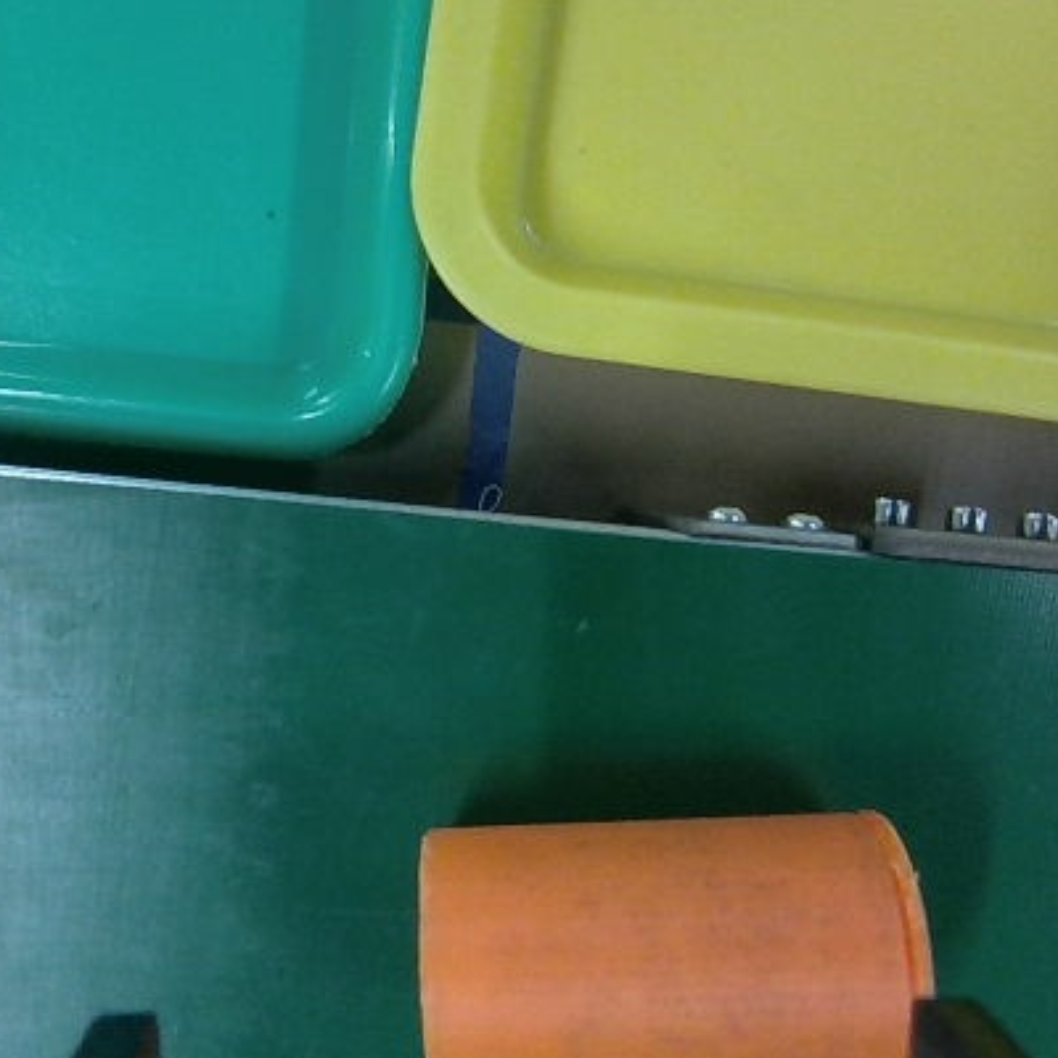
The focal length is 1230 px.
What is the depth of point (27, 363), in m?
0.28
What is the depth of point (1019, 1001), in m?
0.23
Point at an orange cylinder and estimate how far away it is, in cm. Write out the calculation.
Location: (675, 953)
Endpoints: (422, 967), (930, 948)
Size in the image = √((930 - 422)² + (967 - 948)²) = 508 px
Physical size ≈ 8.1 cm
Distance from the camera = focal length · physical size / size in the image = 1230 · 8.1 / 508 = 19.6 cm
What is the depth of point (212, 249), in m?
0.29
